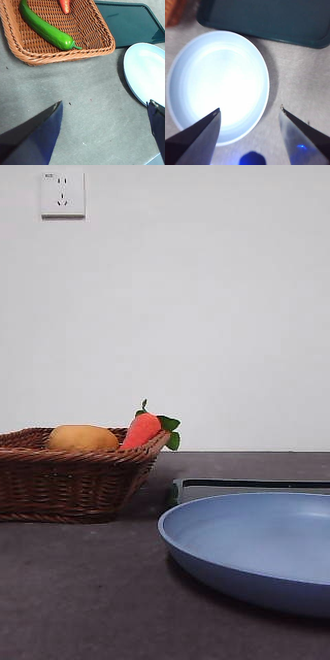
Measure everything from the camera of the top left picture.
Operator: Which way is the glossy green pepper at [47, 29] from the fingertips, left or right, and how far?
A: 4 in to the left
B: 4 in to the right
Robot: A
Operator: Along the approach vector, what's the offset from the TCP to the glossy green pepper at [47, 29]?
A: 16 in
B: 9 in
Robot: B
Operator: How much do I need to move up or down, in my own frame, to center the gripper on the glossy green pepper at [47, 29]?
A: 1 in down
B: 1 in up
Robot: B
